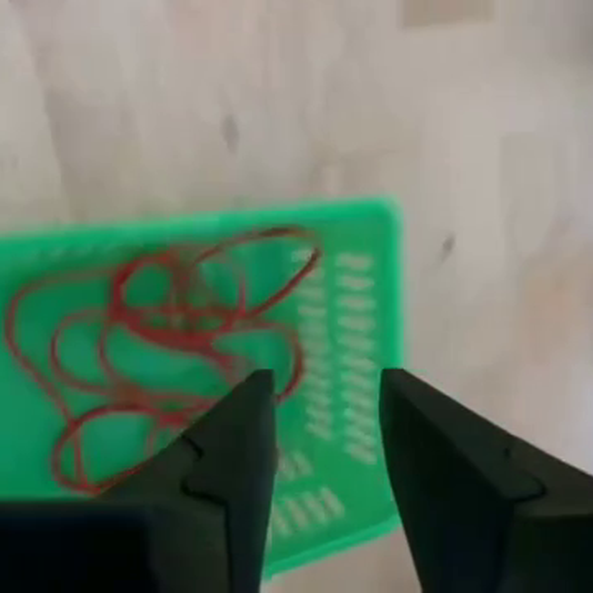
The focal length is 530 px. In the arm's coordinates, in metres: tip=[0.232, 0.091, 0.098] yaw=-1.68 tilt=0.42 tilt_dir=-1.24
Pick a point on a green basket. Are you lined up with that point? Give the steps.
Green basket: at (74, 379)
Where the gripper would land: (201, 300)
Offset right in the picture ≈ -0.048 m
Offset up in the picture ≈ -0.025 m
Picture right, in the arm's axes = (cos(yaw), sin(yaw)) = (cos(-1.68), sin(-1.68)) = (-0.109, -0.994)
Picture up, in the arm's axes = (-sin(yaw), cos(yaw)) = (0.994, -0.109)
Move = offset right × picture right + offset up × picture up = -0.048 × (-0.109, -0.994) + (-0.025) × (0.994, -0.109) = (-0.020, 0.050) m
Goal = tip + move = (0.232, 0.091) + (-0.020, 0.050) = (0.212, 0.141) m
Length of the move = √((-0.020)² + 0.050²) = 0.054 m
Lined up (within 0.02 m)? 0.054 ≥ 0.02, so no
